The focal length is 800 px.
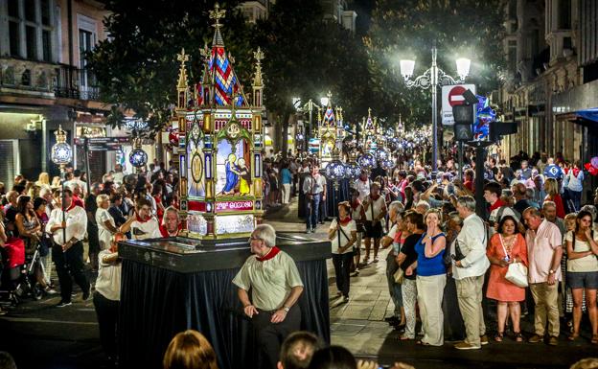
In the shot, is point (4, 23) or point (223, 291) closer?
point (223, 291)

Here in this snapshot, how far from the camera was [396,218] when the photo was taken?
39.2 feet

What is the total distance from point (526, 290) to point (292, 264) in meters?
5.29

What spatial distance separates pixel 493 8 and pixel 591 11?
13.8 m

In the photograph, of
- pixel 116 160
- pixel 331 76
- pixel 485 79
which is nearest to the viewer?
pixel 116 160

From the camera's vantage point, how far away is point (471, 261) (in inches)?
372

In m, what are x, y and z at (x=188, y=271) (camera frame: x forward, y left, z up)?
(7.85, 1.09, -0.86)

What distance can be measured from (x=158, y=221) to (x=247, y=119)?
263 cm

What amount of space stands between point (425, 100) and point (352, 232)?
27.3 m

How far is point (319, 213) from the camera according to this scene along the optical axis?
23609 mm

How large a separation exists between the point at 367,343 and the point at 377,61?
3313 centimetres

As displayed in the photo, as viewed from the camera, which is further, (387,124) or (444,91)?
(387,124)

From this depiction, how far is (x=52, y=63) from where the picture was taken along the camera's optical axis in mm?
25188

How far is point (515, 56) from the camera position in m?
51.9

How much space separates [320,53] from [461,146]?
3268 cm

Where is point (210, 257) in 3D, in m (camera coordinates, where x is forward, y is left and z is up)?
(8.03, 0.89, -0.73)

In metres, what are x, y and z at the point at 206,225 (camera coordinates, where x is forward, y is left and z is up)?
(9.05, 1.05, -0.47)

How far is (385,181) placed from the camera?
2584 cm

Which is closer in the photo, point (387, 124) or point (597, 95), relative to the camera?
point (597, 95)

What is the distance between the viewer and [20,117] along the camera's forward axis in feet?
80.9

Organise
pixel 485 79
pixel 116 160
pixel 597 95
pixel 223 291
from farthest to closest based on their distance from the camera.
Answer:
1. pixel 485 79
2. pixel 116 160
3. pixel 597 95
4. pixel 223 291

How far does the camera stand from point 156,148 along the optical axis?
122ft

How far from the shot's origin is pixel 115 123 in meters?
25.0
